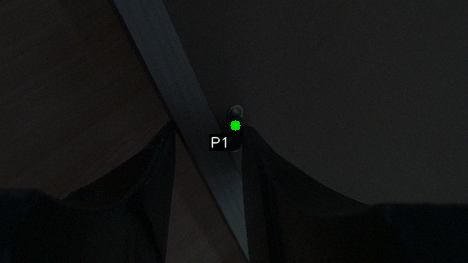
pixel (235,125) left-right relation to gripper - Right
